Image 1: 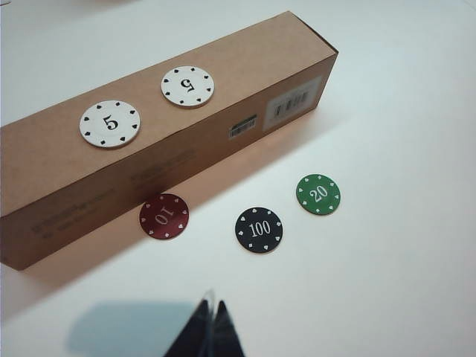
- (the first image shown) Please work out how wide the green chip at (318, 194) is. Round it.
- 4 cm
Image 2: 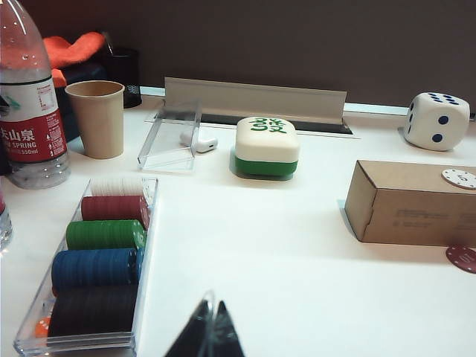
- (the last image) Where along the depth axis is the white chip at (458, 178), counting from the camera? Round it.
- 35 cm
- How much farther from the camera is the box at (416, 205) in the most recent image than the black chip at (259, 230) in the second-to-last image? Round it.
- 7 cm
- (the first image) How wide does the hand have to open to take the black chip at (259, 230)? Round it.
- 4 cm
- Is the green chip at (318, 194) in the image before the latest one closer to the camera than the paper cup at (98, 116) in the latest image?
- yep
